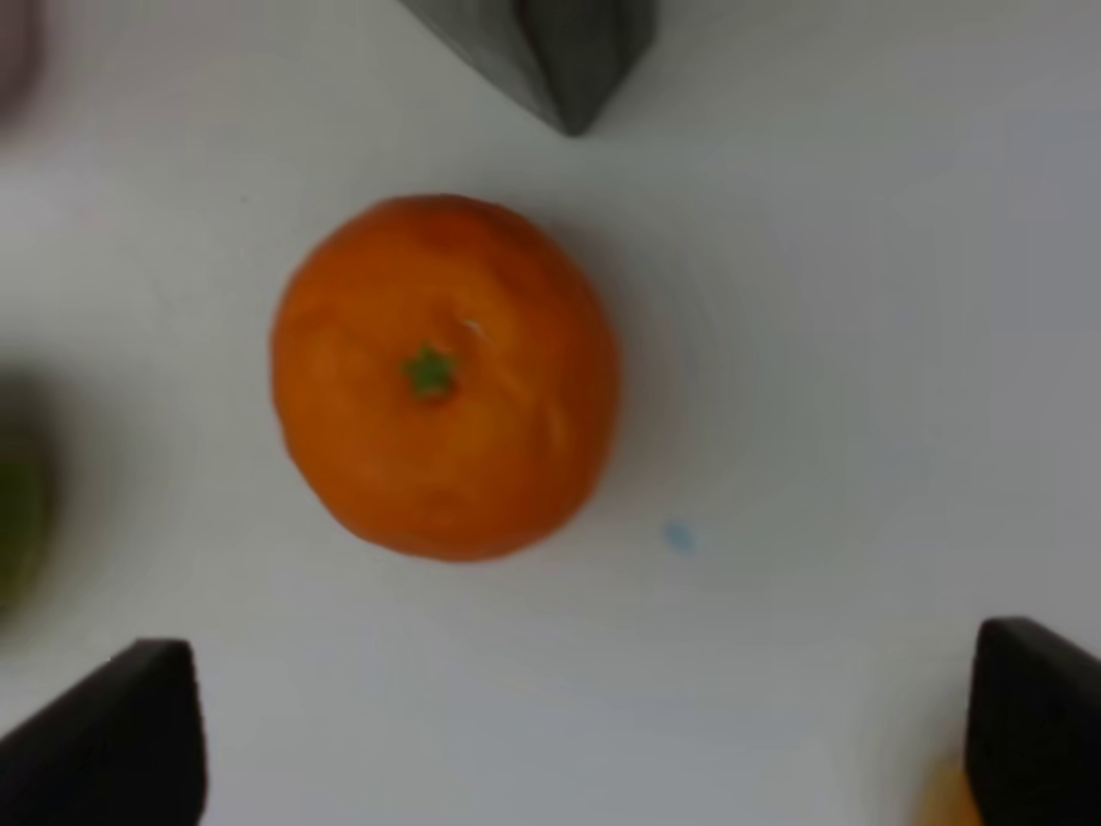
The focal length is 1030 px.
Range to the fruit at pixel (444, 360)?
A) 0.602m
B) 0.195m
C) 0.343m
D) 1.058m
B) 0.195m
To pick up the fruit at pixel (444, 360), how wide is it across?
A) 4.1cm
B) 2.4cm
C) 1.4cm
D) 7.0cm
D) 7.0cm
